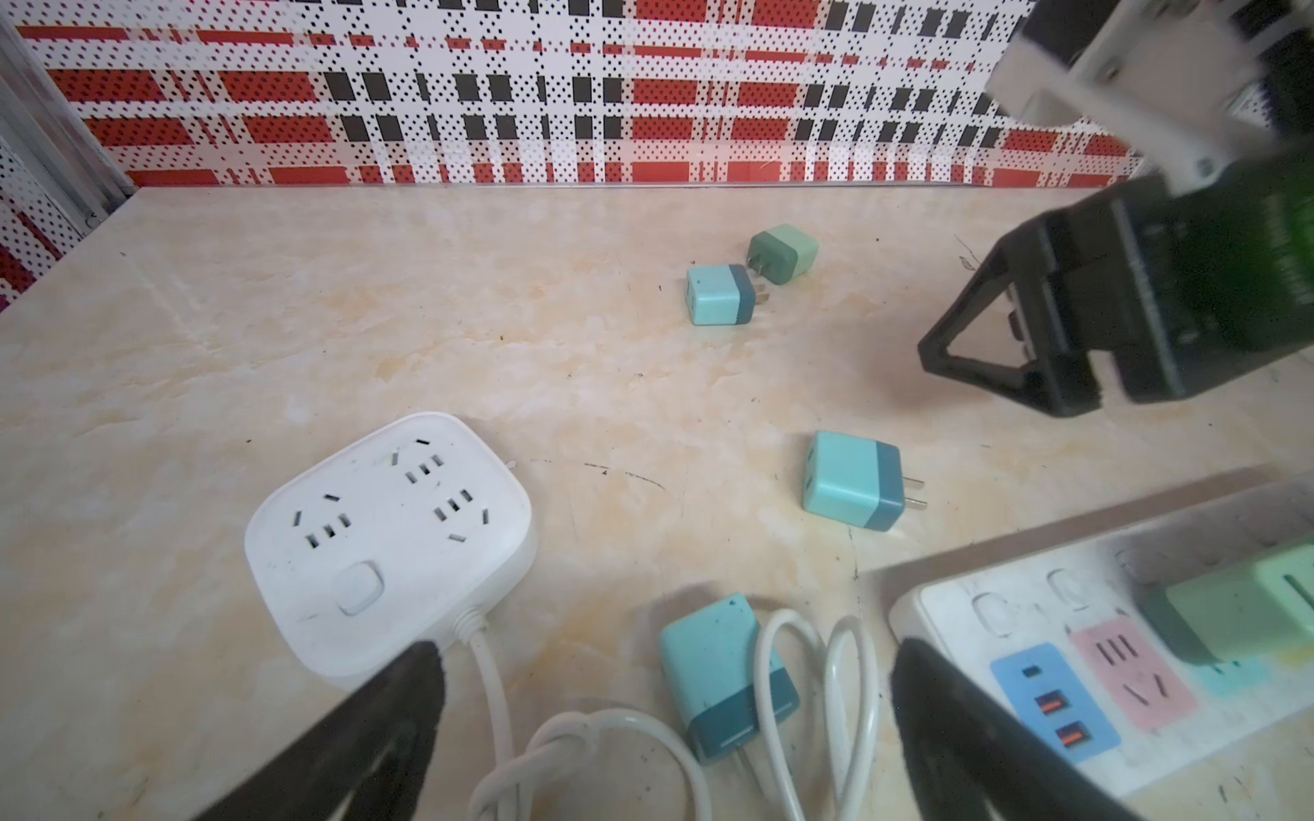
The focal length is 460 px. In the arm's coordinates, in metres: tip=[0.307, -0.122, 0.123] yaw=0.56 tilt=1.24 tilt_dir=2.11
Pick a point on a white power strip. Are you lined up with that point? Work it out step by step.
White power strip: at (1061, 596)
Going straight down, the gripper lands at: (642, 774)
Gap right in the image ≈ 0.180 m
Gap up in the image ≈ 0.054 m
Image right, in the arm's axes = (cos(yaw), sin(yaw)) = (cos(0.56), sin(0.56)) = (0.847, 0.531)
Image up, in the arm's axes = (-sin(yaw), cos(yaw)) = (-0.531, 0.847)
Move = gap right · image right + gap up · image up = 0.180 · (0.847, 0.531) + 0.054 · (-0.531, 0.847) = (0.124, 0.141) m
Target = tip + move = (0.307, -0.122) + (0.124, 0.141) = (0.431, 0.019) m
Distance to move = √(0.124² + 0.141²) = 0.188 m
Lined up (within 0.02 m)? 0.188 ≥ 0.02, so no
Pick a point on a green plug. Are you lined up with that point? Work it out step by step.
Green plug: at (782, 249)
Going straight down, the gripper lands at: (642, 774)
Gap right in the image ≈ 0.104 m
Gap up in the image ≈ 0.316 m
Image right, in the arm's axes = (cos(yaw), sin(yaw)) = (cos(0.56), sin(0.56)) = (0.847, 0.531)
Image up, in the arm's axes = (-sin(yaw), cos(yaw)) = (-0.531, 0.847)
Move = gap right · image right + gap up · image up = 0.104 · (0.847, 0.531) + 0.316 · (-0.531, 0.847) = (-0.080, 0.323) m
Target = tip + move = (0.307, -0.122) + (-0.080, 0.323) = (0.227, 0.201) m
Distance to move = √((-0.080)² + 0.323²) = 0.333 m
Lined up (within 0.02 m)? 0.333 ≥ 0.02, so no
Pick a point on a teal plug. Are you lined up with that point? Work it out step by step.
Teal plug: at (855, 483)
Going straight down, the gripper lands at: (642, 774)
Gap right in the image ≈ 0.104 m
Gap up in the image ≈ 0.107 m
Image right, in the arm's axes = (cos(yaw), sin(yaw)) = (cos(0.56), sin(0.56)) = (0.847, 0.531)
Image up, in the arm's axes = (-sin(yaw), cos(yaw)) = (-0.531, 0.847)
Move = gap right · image right + gap up · image up = 0.104 · (0.847, 0.531) + 0.107 · (-0.531, 0.847) = (0.031, 0.146) m
Target = tip + move = (0.307, -0.122) + (0.031, 0.146) = (0.338, 0.024) m
Distance to move = √(0.031² + 0.146²) = 0.149 m
Lined up (within 0.02 m)? 0.149 ≥ 0.02, so no
